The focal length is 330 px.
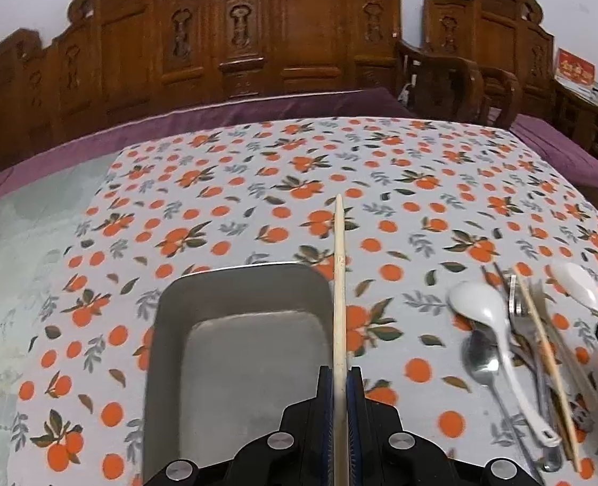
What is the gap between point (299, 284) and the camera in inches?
9.55

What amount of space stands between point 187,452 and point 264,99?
1099 mm

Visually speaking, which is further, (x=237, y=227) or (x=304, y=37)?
(x=304, y=37)

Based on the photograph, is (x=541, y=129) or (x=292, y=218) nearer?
(x=292, y=218)

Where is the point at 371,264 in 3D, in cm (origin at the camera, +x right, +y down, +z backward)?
(6.9, 2.0, -30.7)

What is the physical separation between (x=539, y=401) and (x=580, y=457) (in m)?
0.066

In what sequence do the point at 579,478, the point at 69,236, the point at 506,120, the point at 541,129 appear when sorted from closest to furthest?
the point at 579,478 → the point at 69,236 → the point at 506,120 → the point at 541,129

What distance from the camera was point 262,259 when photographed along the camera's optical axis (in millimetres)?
317

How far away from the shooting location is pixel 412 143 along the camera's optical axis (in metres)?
0.527

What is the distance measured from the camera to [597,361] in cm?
20.1

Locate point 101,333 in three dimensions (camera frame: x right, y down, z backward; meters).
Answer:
(-0.186, 0.075, -0.257)

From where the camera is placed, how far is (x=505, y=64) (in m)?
1.093

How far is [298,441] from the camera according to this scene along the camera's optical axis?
0.242ft

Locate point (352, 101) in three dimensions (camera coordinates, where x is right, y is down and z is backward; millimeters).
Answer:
(167, -487, -1035)

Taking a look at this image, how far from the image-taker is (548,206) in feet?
1.303

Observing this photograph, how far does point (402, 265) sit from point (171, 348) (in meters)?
0.219

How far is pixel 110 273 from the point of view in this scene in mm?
316

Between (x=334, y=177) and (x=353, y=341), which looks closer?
(x=353, y=341)

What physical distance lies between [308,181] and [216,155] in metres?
0.175

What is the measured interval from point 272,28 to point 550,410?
1.298m

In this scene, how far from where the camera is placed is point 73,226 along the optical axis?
39.6 centimetres

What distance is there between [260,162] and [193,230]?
16.5 centimetres

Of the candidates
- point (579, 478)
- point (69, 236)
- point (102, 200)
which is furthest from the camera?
point (102, 200)
